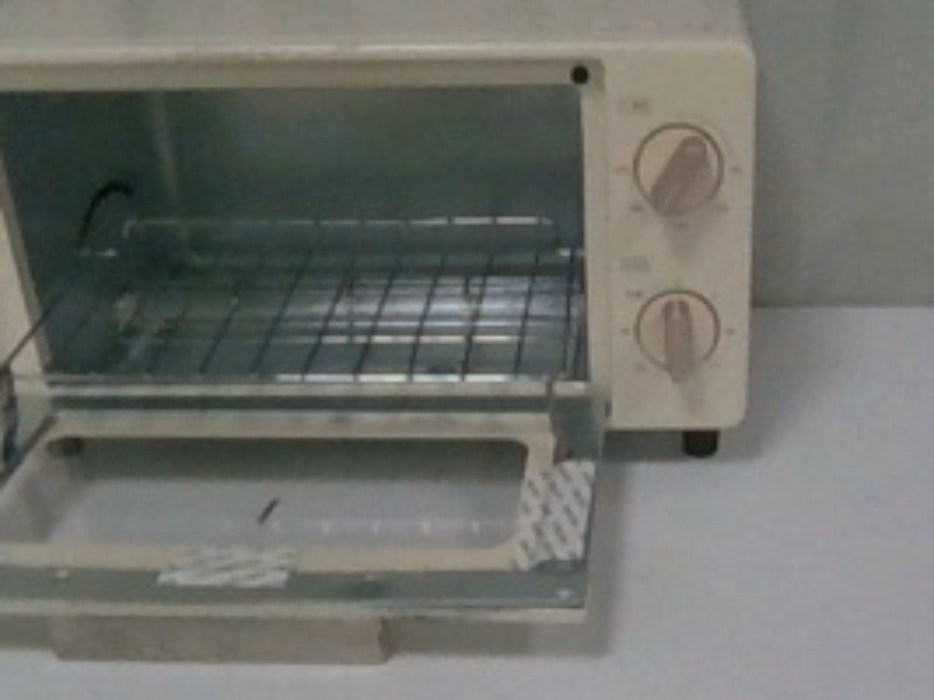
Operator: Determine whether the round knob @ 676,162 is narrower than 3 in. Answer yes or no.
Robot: Yes
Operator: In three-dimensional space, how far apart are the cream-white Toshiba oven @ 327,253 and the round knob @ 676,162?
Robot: 10.8 in or so.
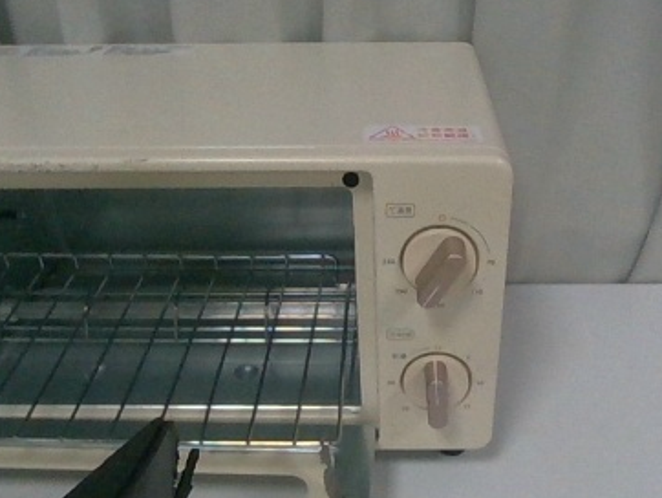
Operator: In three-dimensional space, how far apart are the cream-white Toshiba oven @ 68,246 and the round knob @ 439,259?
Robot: 12.6 in or so.
